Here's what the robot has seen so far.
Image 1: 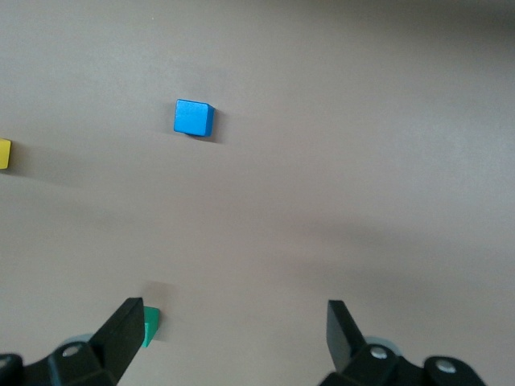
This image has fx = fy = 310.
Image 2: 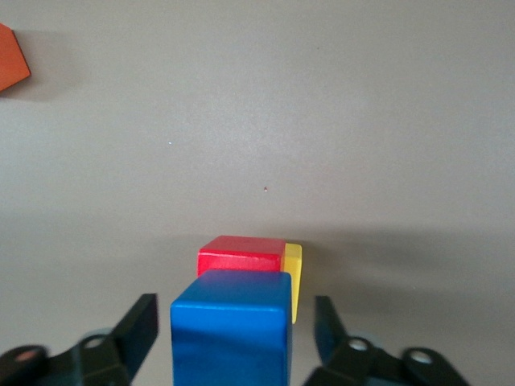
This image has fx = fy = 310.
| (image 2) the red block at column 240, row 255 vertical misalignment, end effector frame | Up 25 mm. |
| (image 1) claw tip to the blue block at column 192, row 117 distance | 370 mm. |
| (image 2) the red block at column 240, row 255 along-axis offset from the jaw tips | 12 mm. |
